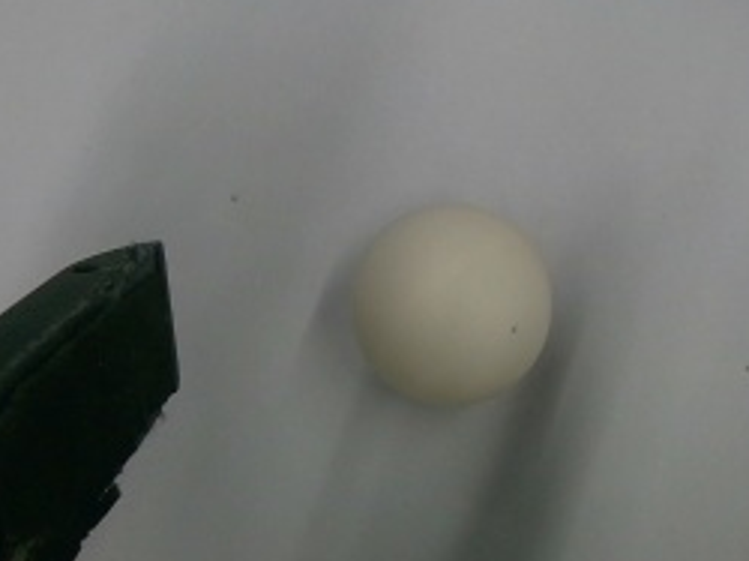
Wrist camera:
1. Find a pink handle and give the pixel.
not in the image
